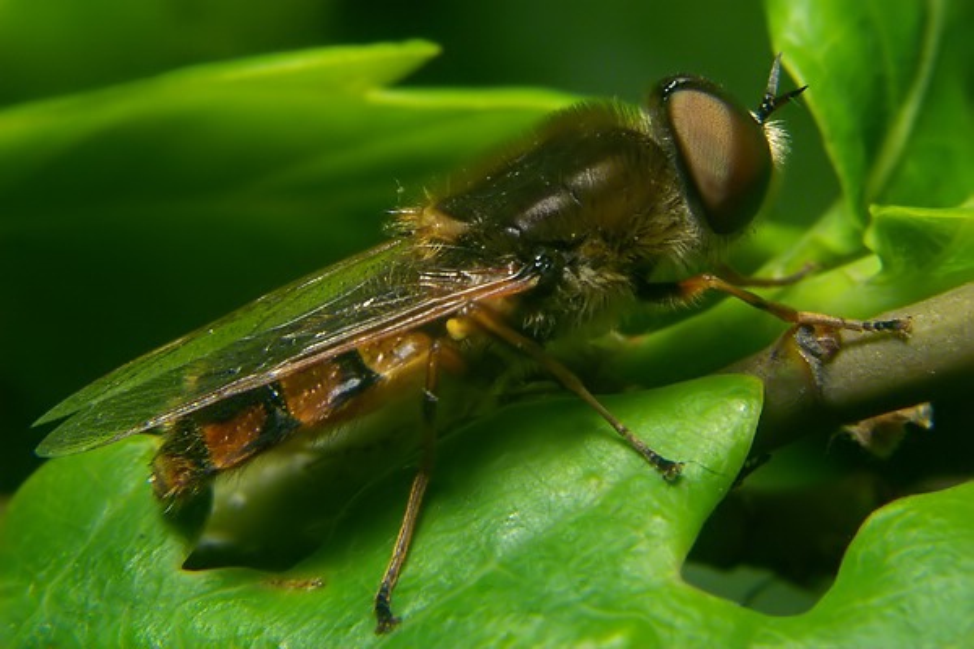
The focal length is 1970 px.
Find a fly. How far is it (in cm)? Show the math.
Pixel: (460, 294)
Endpoints: (51, 456), (797, 93)
Span in pixels = √((797 − 51)² + (456 − 93)²) = 830 px
Actual span ≈ 1.4 cm
Distance = focal length × actual span ÷ span in pixels = 1970 × 1.4 ÷ 830 = 3.3 cm
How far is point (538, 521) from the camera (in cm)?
2.7
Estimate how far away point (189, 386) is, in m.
0.030
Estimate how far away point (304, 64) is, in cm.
3.1
